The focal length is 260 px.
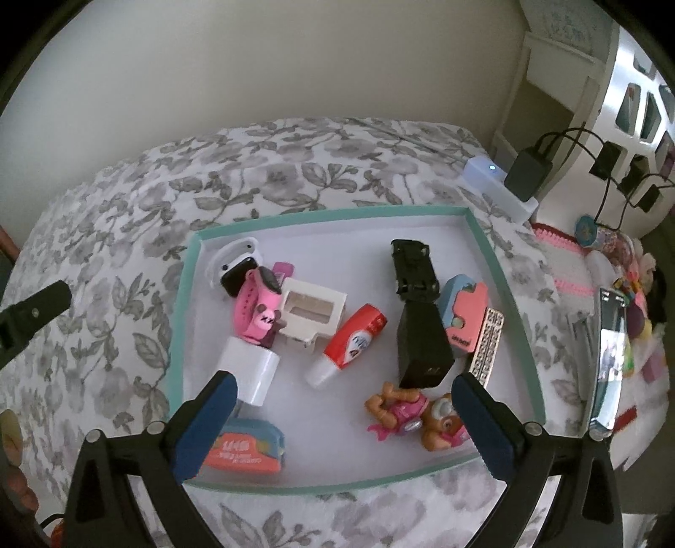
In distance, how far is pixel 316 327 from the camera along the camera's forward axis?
0.615 feet

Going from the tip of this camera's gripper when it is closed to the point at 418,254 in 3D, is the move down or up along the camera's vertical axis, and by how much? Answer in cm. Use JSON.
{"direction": "up", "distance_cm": 7.2}

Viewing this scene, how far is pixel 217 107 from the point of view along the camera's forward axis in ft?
1.227

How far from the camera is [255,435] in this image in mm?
155

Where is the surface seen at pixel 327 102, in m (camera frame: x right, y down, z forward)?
(-0.028, -0.372, 0.396)

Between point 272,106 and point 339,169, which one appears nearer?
point 339,169

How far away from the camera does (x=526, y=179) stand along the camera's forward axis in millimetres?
237

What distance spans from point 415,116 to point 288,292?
46.5cm

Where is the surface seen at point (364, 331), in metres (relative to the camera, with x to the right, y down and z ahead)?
(0.016, 0.026, 0.186)

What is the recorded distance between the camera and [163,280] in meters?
0.237

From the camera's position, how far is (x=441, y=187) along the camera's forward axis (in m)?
0.302

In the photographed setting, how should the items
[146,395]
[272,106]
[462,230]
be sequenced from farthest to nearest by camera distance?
1. [272,106]
2. [462,230]
3. [146,395]

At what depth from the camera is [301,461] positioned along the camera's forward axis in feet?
0.534

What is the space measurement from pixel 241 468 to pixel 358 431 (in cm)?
9.1

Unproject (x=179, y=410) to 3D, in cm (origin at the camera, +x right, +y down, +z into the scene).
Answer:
(-5.6, 3.9, 7.0)

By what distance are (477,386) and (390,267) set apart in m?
0.165

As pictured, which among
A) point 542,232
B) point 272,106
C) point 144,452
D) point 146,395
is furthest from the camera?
point 272,106

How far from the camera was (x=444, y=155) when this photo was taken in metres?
0.343

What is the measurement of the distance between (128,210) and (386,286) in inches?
15.98

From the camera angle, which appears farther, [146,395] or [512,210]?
[512,210]

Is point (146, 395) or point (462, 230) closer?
point (146, 395)

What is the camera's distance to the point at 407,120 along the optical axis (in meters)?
0.426

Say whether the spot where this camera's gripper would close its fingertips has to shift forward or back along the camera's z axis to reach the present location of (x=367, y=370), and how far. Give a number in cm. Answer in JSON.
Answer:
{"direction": "forward", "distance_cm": 6.7}

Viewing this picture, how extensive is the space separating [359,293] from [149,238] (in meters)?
0.281

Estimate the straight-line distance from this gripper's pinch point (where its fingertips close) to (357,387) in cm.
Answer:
6.9

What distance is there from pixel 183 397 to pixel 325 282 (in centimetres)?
15.9

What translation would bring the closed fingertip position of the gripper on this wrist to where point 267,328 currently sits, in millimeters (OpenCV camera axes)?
(-53, -14, 47)
